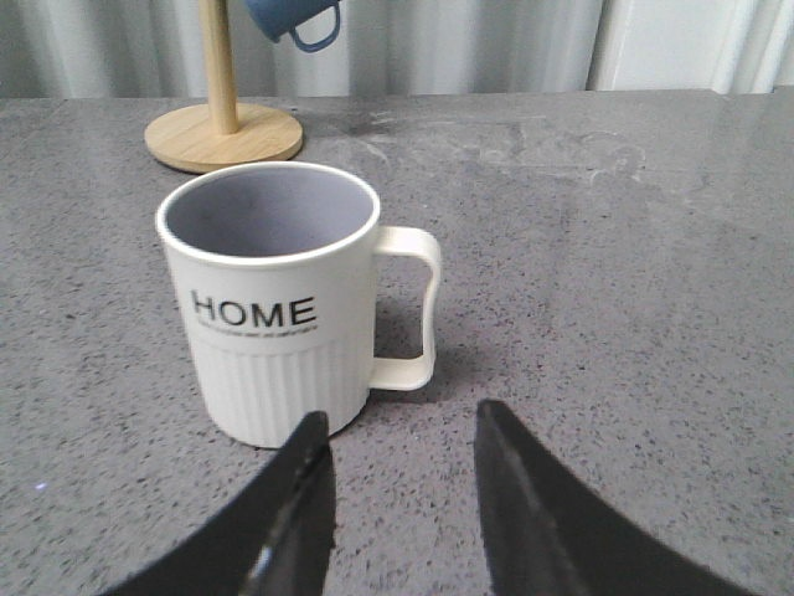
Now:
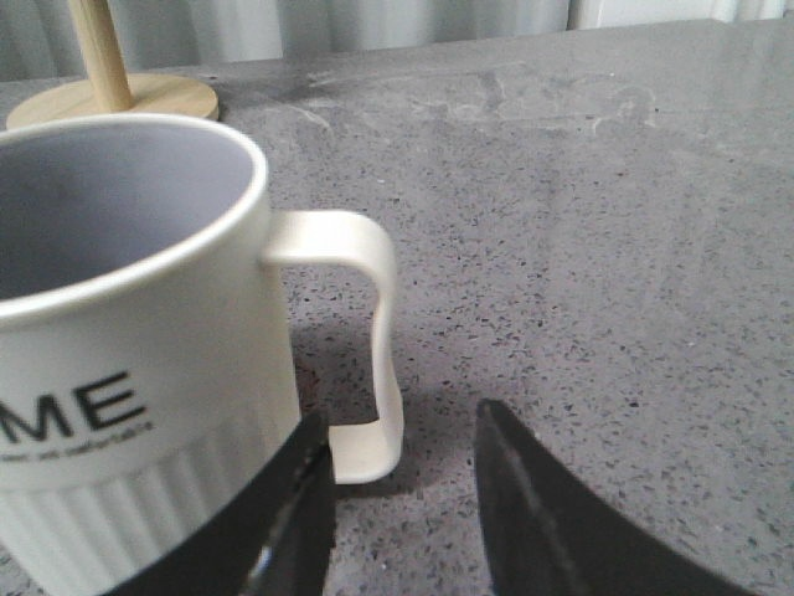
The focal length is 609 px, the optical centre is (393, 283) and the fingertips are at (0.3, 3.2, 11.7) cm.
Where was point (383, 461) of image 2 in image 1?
[420, 379]
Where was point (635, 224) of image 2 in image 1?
[608, 254]
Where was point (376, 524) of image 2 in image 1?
[413, 416]
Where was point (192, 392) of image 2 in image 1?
[330, 318]
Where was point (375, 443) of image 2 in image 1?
[415, 370]
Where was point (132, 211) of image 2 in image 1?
[293, 217]
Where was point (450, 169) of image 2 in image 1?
[477, 201]
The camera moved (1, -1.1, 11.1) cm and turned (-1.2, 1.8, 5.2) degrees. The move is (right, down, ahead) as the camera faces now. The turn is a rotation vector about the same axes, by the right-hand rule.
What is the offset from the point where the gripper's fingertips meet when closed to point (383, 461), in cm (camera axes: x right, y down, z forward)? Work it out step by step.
In image 1: (420, 379)
Lens distortion: small
Without the rotation = (420, 379) rotated by (1.2, -1.8, -5.2) degrees = (409, 364)
Disparity in y = 364 − 461 = -97 px
Pixels from centre = 364 − 283 = 81 px
Depth = (focal length × move down − pixels from centre × move ahead) / disparity = (609 × (-1.1) − 81 × 11.1) / (-97) = (-669.9 − 899.1) / (-97) = -1569 / (-97) = 16.2 cm
Right of the camera = (x − centre x) × depth / focal length = (383 − 393) × 16.2 / 609 = -0.3 cm
Down from the camera = (y − centre y) × depth / focal length = (461 − 283) × 16.2 / 609 = 4.7 cm
Offset = (right, down, depth) − fingertips = (-0.3, 4.7, 16.2) − (0.3, 3.2, 11.7) = (-0.6, 1.5, 4.5) cm
Would closing now pinch that exact spot? no
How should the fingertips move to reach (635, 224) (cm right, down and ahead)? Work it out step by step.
In image 1: (608, 254)
Lens distortion: small
Without the rotation = (608, 254) rotated by (1.2, -1.8, -5.2) degrees = (583, 223)
Disparity in x = 583 − 635 = -52 px
Pixels from centre = 583 − 393 = 190 px
Depth = (focal length × move right − pixels from centre × move ahead) / disparity = (609 × 1 − 190 × 11.1) / (-52) = (609 − 2109) / (-52) = -1500 / (-52) = 28.8 cm
Right of the camera = (x − centre x) × depth / focal length = (635 − 393) × 28.8 / 609 = 11.4 cm
Down from the camera = (y − centre y) × depth / focal length = (224 − 283) × 28.8 / 609 = -2.8 cm
Offset = (right, down, depth) − fingertips = (11.4, -2.8, 28.8) − (0.3, 3.2, 11.7) = (11.1, -6.0, 17.1) cm
Would closing now pinch that exact spot? no
